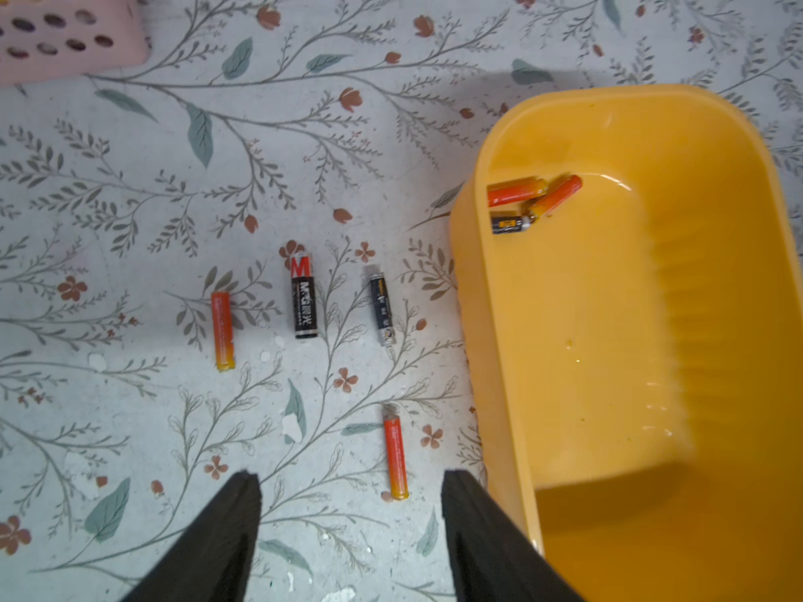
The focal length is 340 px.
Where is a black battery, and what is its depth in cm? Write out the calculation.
Pixel: (300, 262)
Edge pixels: (300, 254), (306, 337)
Span in pixels = sqrt((306 - 300)^2 + (337 - 254)^2) = 83 px
Real span: about 4.6 cm
Depth = focal length * real span / span in pixels = 340 * 4.6 / 83 = 18.8 cm
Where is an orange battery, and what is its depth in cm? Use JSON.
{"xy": [220, 297], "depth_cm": 19.6}
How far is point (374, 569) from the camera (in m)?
0.196
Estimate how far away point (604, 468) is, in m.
0.207
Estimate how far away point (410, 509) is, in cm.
20.3
